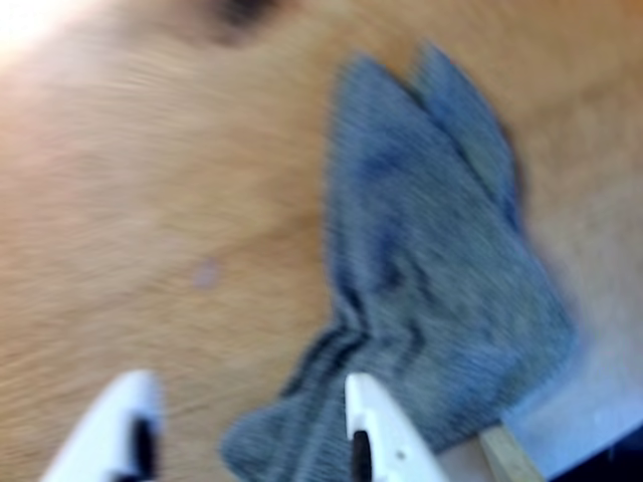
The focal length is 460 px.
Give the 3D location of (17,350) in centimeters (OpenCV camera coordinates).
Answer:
(-15.7, 6.6, 19.5)

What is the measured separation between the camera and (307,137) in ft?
0.664

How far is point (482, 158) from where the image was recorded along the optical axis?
0.666ft

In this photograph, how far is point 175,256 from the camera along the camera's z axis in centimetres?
20.0

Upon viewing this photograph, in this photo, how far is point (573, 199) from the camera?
0.683 feet

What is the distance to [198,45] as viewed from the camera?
0.189 meters

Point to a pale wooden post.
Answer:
(506,453)

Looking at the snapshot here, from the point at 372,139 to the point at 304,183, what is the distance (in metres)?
0.036

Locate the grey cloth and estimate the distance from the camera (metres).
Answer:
[431,270], 0.207 metres

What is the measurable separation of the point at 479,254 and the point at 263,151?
4.36 inches

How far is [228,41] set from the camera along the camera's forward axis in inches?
7.51

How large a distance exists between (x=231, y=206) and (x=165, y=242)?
35 millimetres

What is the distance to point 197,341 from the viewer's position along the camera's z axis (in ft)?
0.666

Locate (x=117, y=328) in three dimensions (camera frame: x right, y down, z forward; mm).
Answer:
(-93, 48, 199)

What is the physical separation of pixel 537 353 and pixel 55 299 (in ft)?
0.807

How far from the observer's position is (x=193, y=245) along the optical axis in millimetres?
200
